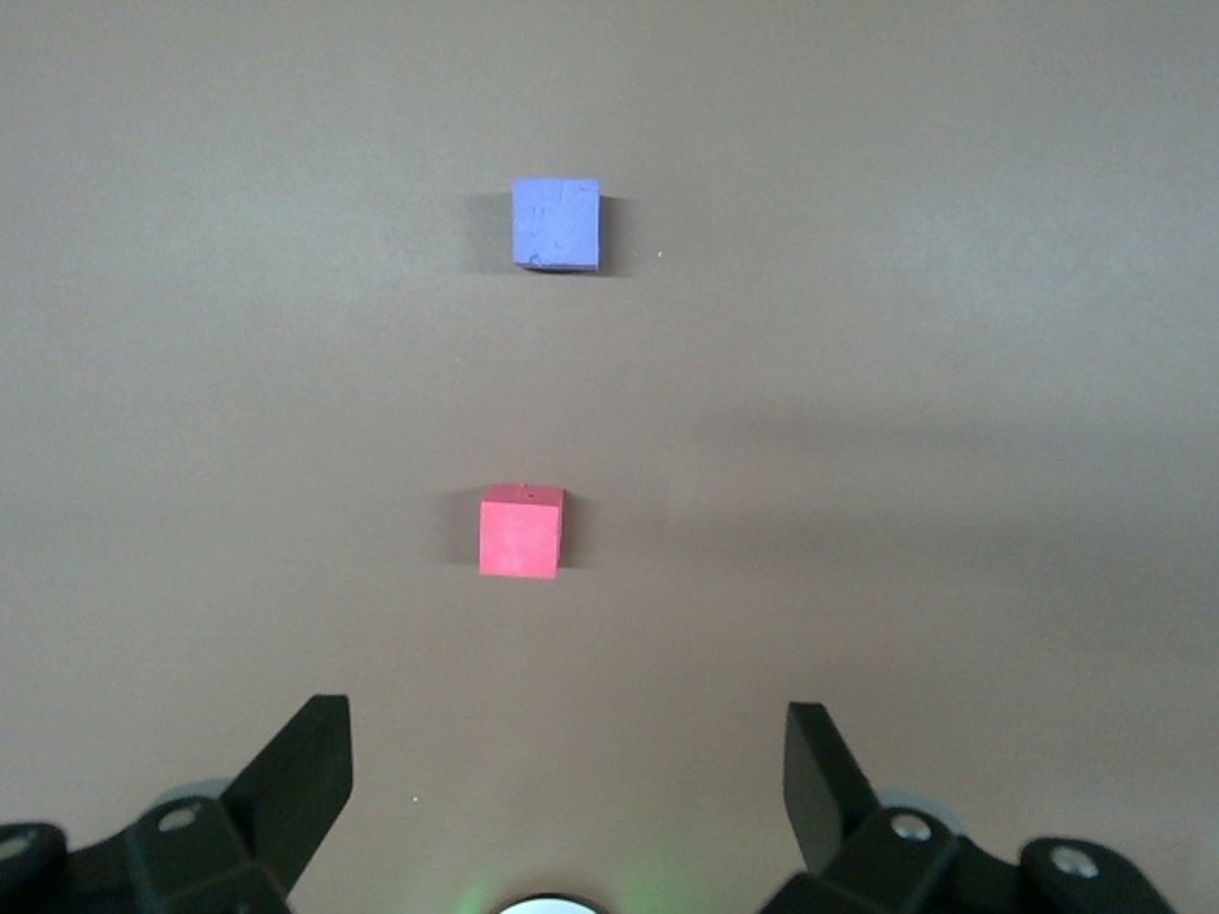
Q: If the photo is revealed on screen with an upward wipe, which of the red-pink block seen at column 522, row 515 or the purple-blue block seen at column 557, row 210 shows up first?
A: The red-pink block
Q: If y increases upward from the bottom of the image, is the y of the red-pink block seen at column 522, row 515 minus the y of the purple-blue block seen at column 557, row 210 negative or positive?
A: Negative
